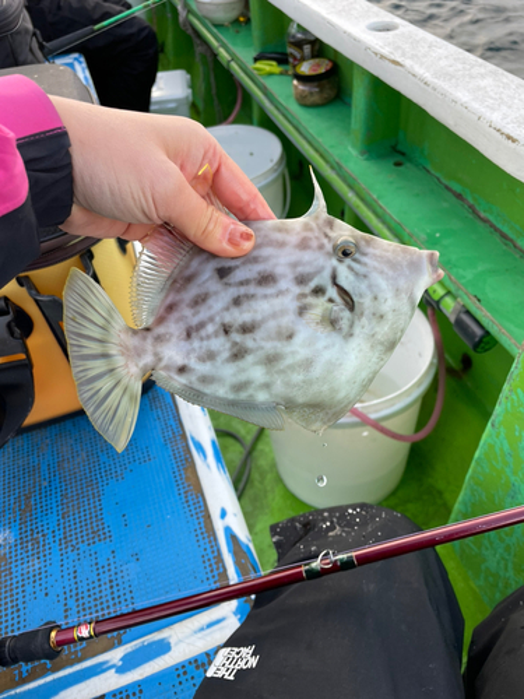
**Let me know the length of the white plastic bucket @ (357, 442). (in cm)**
33.8 centimeters.

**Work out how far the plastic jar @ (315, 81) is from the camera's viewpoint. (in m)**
1.342 meters.

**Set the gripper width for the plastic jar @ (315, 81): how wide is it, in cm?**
9.2 centimeters.

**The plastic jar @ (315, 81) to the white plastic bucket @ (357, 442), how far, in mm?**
700 millimeters.

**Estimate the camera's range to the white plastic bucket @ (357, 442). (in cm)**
110.2 centimeters.

